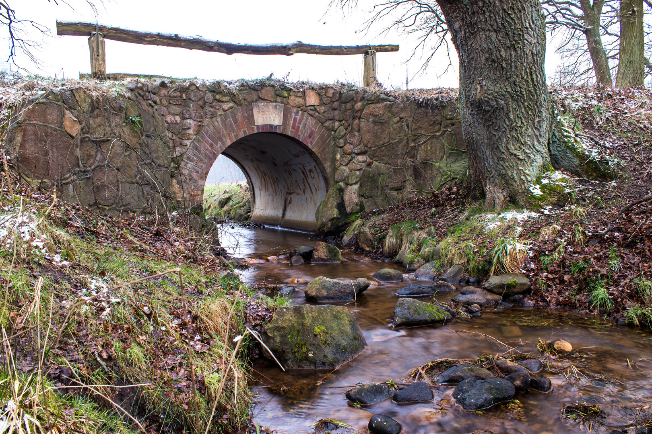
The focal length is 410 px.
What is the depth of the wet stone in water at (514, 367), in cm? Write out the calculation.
Opposite edges: (497, 360), (528, 373)
Physical size ≈ 22.4 cm
Apparent size = √((528 - 497)² + (373 - 360)²) = 34 px
Depth = focal length · physical size / apparent size = 410 · 22.4 / 34 = 270.1 cm
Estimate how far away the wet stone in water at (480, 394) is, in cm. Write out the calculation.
Opposite edges: (452, 395), (515, 393)
Physical size ≈ 37.2 cm
Apparent size = √((515 - 452)² + (395 - 393)²) = 63 px
Depth = focal length · physical size / apparent size = 410 · 37.2 / 63 = 242.1 cm
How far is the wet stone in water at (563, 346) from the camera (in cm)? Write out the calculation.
Opposite edges: (552, 345), (571, 345)
Physical size ≈ 14.5 cm
Apparent size = 571 - 552 = 19 px
Depth = focal length · physical size / apparent size = 410 · 14.5 / 19 = 312.9 cm
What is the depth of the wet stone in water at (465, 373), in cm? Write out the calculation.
Opposite edges: (436, 382), (493, 374)
Physical size ≈ 37.4 cm
Apparent size = √((493 - 436)² + (382 - 374)²) = 58 px
Depth = focal length · physical size / apparent size = 410 · 37.4 / 58 = 264.4 cm
